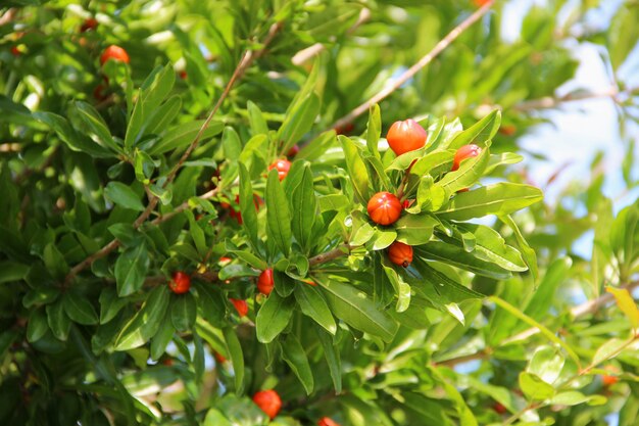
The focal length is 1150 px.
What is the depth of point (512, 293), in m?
0.792
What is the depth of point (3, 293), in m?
0.689
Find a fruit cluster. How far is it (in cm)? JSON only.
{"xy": [392, 202], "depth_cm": 55.8}
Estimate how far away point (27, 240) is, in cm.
69.2
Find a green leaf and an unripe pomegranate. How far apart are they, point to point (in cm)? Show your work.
Green leaf: at (490, 201), depth ≈ 55.3 cm
Unripe pomegranate: at (405, 136), depth ≈ 56.9 cm
Difference in the image plane ≈ 5.1 cm
Depth difference = 56.9 - 55.3 = 1.6 cm
Distance = √(difference in the image plane² + depth difference²) = √(5.1² + 1.6²) = 5.3 cm
